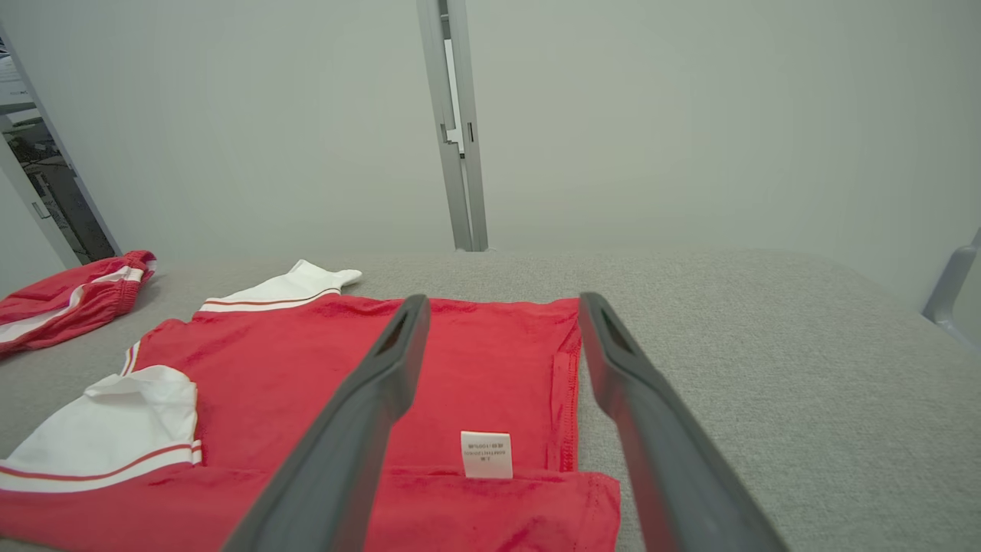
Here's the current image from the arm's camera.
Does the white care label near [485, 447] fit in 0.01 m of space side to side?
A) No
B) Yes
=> A) No
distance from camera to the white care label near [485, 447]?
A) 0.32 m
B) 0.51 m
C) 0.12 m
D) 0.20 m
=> D) 0.20 m
